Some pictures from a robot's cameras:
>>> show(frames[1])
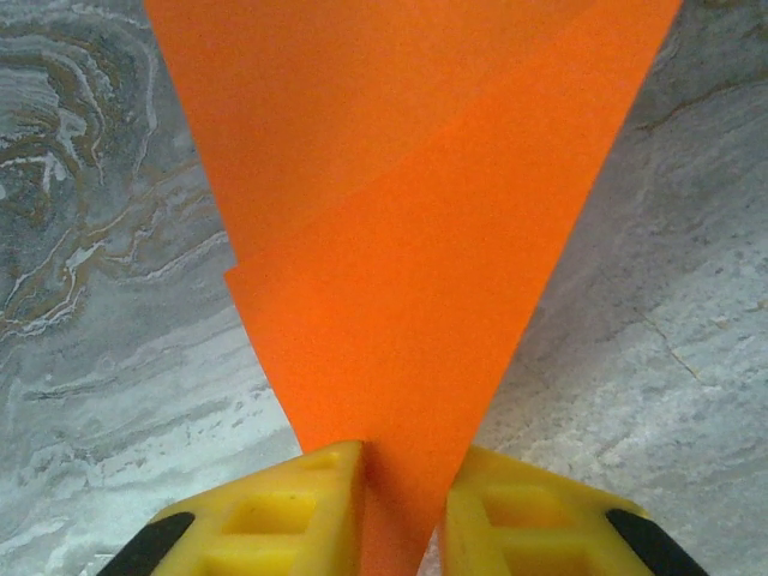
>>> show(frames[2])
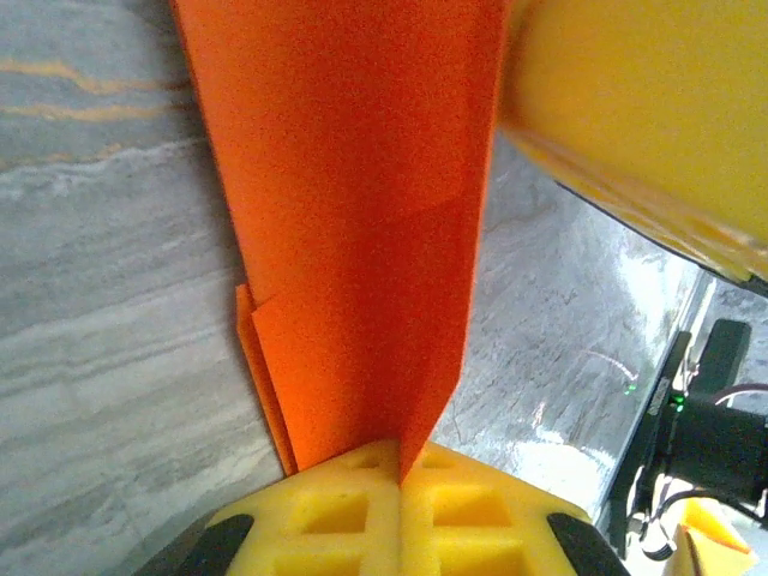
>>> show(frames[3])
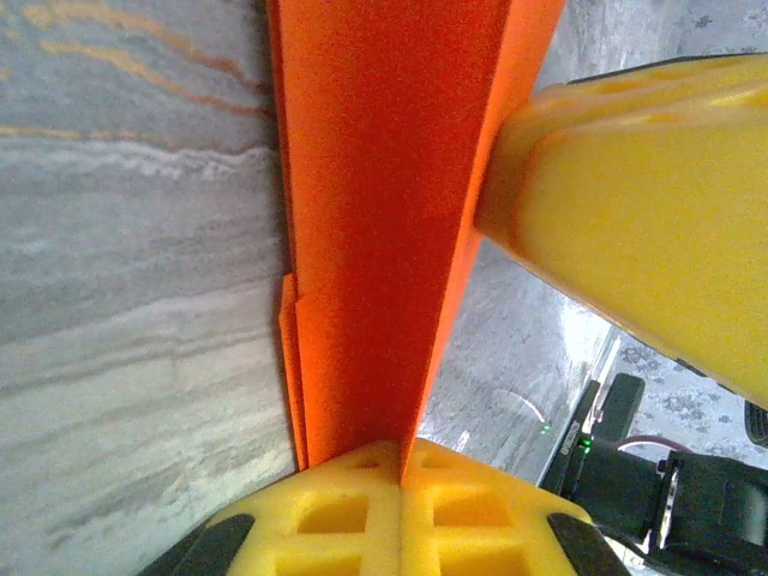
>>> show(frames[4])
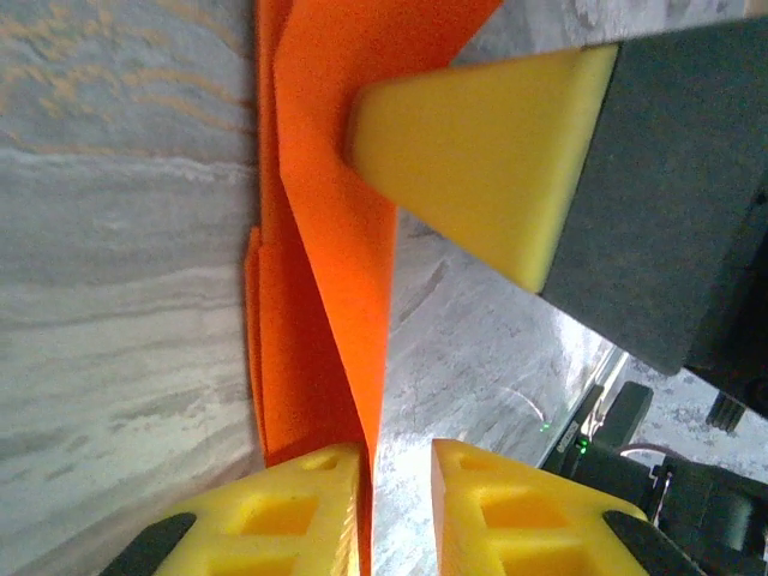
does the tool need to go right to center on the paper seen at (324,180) no
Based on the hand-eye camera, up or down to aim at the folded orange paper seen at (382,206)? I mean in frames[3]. up
